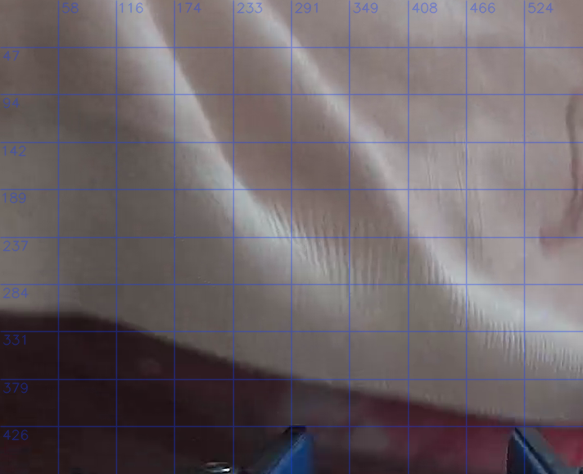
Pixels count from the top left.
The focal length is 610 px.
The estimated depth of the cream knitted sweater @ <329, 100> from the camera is 0.192 m.
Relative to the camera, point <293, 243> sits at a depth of 0.161 m.
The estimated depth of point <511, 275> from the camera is 0.226 m.
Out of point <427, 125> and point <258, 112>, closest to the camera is point <258, 112>.
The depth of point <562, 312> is 0.237 m.
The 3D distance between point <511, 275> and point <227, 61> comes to 0.135 m.
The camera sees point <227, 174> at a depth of 0.153 m.
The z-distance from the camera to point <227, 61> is 0.172 m.
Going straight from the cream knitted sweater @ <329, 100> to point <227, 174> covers 0.055 m.
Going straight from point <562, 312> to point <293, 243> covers 0.139 m.
